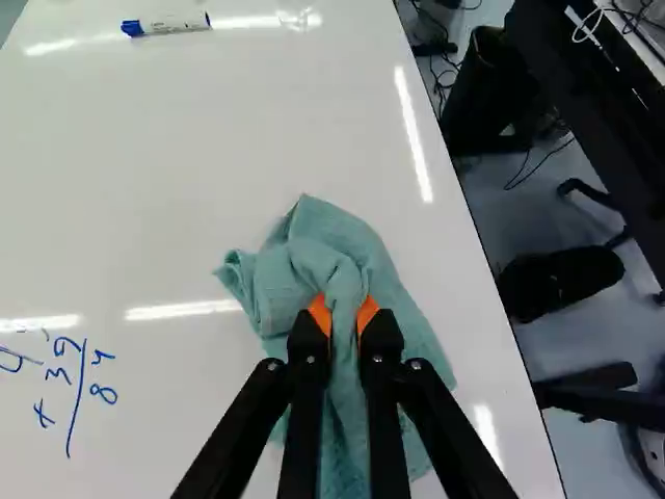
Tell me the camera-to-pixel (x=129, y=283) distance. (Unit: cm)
22.5
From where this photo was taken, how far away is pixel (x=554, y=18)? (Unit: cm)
50.5
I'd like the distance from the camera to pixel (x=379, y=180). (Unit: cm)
27.0
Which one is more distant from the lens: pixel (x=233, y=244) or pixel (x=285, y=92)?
pixel (x=285, y=92)
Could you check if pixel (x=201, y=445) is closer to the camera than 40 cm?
Yes
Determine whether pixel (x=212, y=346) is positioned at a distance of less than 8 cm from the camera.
No
